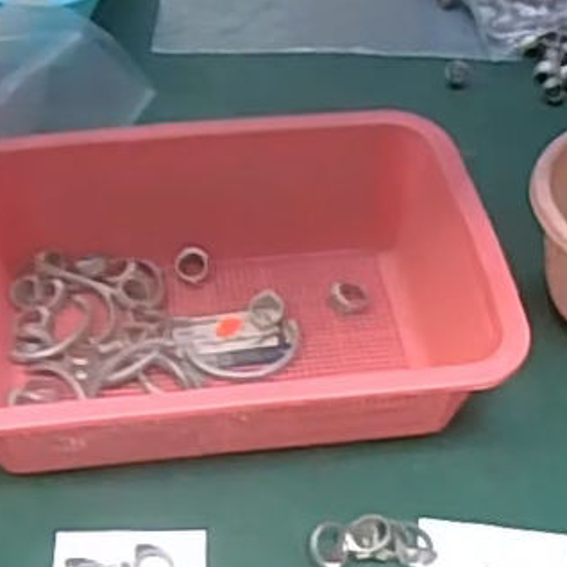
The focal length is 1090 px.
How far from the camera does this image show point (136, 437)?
0.577 meters

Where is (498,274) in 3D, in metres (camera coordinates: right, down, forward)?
(0.112, -0.004, 0.574)

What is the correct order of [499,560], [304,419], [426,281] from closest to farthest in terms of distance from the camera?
[499,560] → [304,419] → [426,281]

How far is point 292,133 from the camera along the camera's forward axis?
683mm

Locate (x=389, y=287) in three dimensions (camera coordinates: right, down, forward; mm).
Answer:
(65, 3, 674)

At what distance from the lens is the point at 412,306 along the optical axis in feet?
2.130

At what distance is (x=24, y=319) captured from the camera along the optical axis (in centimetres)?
62.8

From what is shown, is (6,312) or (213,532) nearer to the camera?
(213,532)

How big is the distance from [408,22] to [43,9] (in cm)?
32.2

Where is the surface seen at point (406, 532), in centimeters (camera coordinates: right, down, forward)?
(6.2, 12.4, 54.0)

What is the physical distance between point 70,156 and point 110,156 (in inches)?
0.97

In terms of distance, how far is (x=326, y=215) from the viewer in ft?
2.293

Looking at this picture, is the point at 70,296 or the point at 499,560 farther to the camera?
the point at 70,296

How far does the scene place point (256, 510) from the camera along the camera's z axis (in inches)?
21.91

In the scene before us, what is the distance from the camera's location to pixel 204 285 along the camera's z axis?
682 mm

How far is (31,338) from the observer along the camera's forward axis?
618 millimetres

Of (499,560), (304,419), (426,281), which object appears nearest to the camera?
(499,560)

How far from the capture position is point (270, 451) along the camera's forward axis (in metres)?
0.591

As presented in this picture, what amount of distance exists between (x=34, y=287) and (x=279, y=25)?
1.167 feet

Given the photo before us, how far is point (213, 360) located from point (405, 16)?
0.407 metres

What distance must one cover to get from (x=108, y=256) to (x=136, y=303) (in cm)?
4.1

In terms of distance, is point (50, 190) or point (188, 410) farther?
point (50, 190)

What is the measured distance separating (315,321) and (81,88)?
0.220 metres
